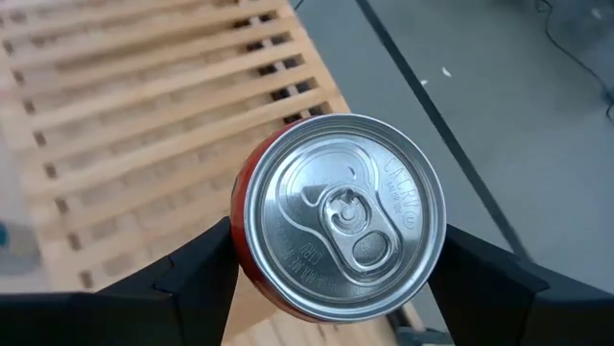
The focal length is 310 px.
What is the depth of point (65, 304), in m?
0.036
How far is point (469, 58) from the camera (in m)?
1.821
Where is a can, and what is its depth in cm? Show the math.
Pixel: (338, 210)
Edges: (338, 114), (338, 321)
Size in the image = 321 - 114 = 207 px
Physical size ≈ 5.4 cm
Depth = focal length × physical size / size in the image = 310 × 5.4 / 207 = 8.1 cm
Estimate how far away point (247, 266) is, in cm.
8.3
